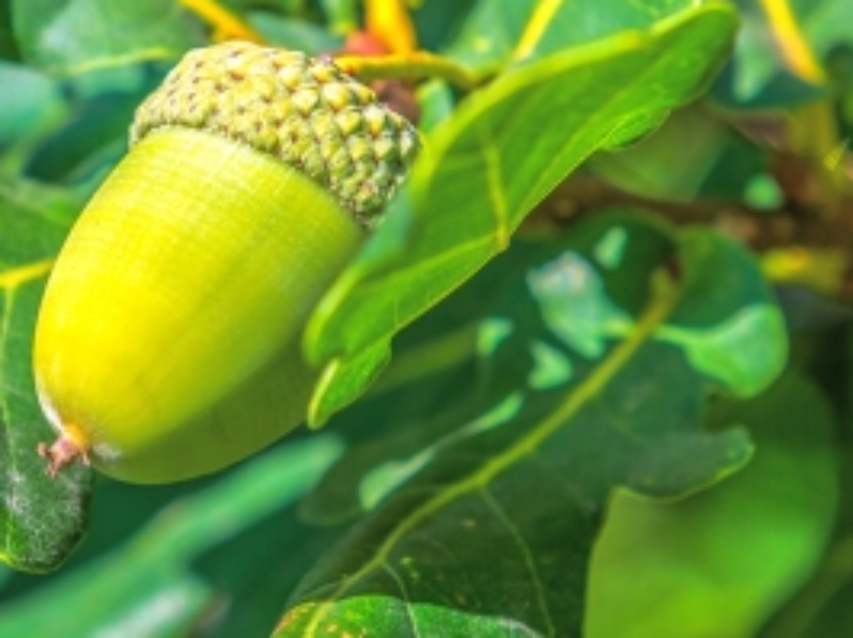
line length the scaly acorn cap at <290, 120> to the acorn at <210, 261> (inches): 0.6
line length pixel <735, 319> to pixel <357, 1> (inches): 1.6
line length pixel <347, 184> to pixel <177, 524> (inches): 3.2
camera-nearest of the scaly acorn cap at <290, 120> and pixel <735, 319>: scaly acorn cap at <290, 120>
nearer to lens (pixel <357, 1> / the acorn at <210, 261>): acorn at <210, 261>
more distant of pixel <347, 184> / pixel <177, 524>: pixel <177, 524>
